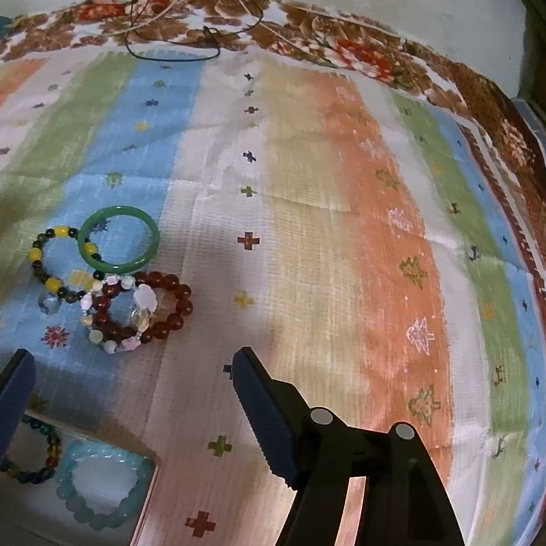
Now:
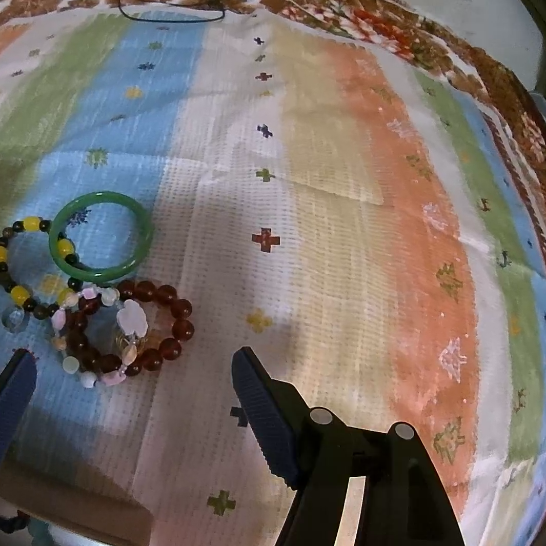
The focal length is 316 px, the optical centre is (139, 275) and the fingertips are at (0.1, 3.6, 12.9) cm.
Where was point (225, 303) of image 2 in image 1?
[217, 287]
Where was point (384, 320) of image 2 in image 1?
[351, 301]
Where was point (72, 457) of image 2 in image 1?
[95, 411]
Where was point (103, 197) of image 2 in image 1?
[120, 210]
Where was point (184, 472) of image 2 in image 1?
[188, 420]
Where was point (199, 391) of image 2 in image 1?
[198, 354]
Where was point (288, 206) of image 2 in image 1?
[267, 215]
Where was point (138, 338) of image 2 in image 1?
[149, 313]
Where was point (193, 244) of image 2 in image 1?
[191, 245]
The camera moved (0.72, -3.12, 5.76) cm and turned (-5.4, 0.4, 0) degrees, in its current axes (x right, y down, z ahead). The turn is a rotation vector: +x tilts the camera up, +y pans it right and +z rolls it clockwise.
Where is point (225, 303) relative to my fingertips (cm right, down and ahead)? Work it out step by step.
Match in image 1: (217, 287)
Lens distortion: small
Without the rotation = (217, 287) rotated by (5.4, -0.4, 0) degrees = (215, 257)
Shift in y = 257 - 303 = -46 px
Pixels from centre = 257 - 275 = -18 px
Depth = (focal length × move down - pixels from centre × move ahead) / shift = (316 × (-3.12) - (-18) × 5.76) / (-46) = (-985.92 - (-103.68)) / (-46) = -882.24 / (-46) = 19.2 cm
Right of the camera ≈ 5.4 cm
Down from the camera ≈ 1.7 cm
Offset = (right, down, depth) - fingertips = (5.4, 1.7, 19.2) - (0.1, 3.6, 12.9) = (5.3, -1.9, 6.3) cm
Between the fingers? no
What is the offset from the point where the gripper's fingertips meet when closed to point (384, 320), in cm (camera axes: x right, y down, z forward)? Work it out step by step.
Match in image 1: (351, 301)
Lens distortion: too large to triangulate
Depth by eye ≈ 17.4 cm
Right of the camera ≈ 17.5 cm
Down from the camera ≈ 3.2 cm
Offset = (right, down, depth) - fingertips = (17.5, 3.2, 17.4) - (0.1, 3.6, 12.9) = (17.4, -0.4, 4.5) cm
Between the fingers? no
